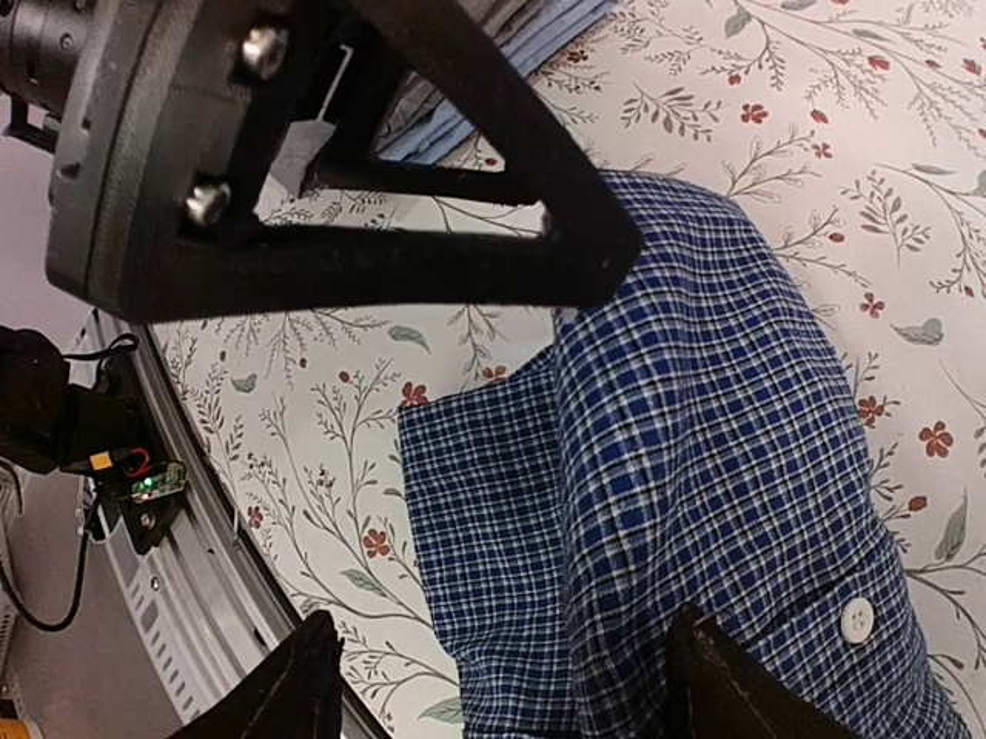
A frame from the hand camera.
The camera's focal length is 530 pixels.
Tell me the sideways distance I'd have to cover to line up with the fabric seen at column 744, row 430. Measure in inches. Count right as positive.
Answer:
2.6
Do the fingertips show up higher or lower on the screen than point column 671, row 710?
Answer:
higher
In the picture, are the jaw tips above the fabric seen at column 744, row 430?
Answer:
no
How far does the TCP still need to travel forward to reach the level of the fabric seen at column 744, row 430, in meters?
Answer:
0.047
